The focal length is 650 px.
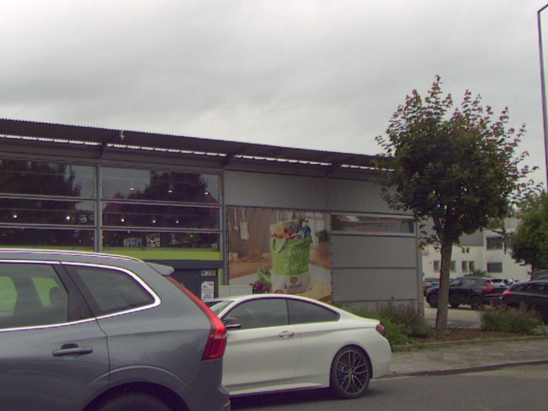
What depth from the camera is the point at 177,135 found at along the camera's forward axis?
55.4 ft

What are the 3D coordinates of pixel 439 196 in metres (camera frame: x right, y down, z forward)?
(4.27, -0.22, 18.27)

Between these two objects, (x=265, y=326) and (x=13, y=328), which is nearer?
(x=13, y=328)

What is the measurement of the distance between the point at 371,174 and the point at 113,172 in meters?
7.35

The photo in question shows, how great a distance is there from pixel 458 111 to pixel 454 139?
248cm

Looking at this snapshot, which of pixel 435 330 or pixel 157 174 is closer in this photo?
pixel 435 330

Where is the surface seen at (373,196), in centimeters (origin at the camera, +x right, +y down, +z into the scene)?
(314, -25, 2203)

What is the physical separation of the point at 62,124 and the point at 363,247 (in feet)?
35.2

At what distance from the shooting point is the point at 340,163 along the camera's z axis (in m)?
21.2

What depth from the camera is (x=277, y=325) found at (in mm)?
8210

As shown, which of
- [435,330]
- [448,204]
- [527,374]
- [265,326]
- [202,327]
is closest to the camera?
[202,327]

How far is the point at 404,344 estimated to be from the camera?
1527 cm

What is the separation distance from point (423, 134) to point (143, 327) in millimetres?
14882

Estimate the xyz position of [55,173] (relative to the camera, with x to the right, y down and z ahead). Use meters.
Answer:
(-6.83, -0.99, 19.76)

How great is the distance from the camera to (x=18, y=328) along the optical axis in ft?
12.0

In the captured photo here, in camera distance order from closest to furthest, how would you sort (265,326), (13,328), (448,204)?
(13,328), (265,326), (448,204)

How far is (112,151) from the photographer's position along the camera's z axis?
55.3 ft

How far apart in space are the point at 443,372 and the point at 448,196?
7907mm

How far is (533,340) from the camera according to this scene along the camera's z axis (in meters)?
16.3

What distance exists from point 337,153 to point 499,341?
6889 millimetres

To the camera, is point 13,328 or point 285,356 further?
point 285,356

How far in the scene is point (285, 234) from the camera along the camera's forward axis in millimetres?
19754

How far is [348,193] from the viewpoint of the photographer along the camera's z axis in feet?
70.3
